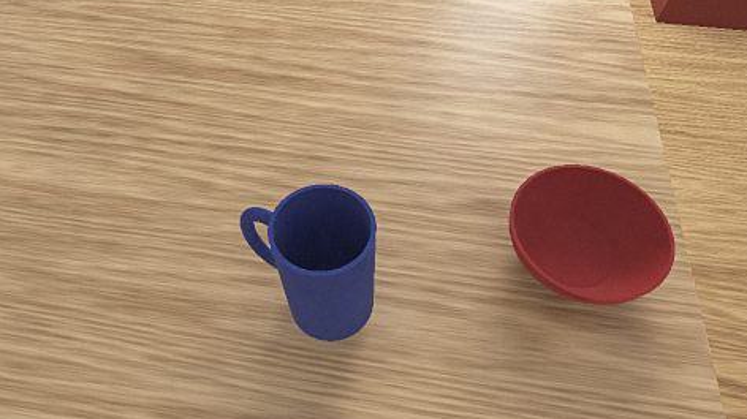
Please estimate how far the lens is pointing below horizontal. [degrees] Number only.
56
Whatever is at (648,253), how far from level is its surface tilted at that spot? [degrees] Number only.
60
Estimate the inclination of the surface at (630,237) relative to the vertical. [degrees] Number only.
42
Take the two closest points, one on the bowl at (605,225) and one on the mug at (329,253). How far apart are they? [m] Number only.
0.108
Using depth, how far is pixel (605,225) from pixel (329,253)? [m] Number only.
0.232
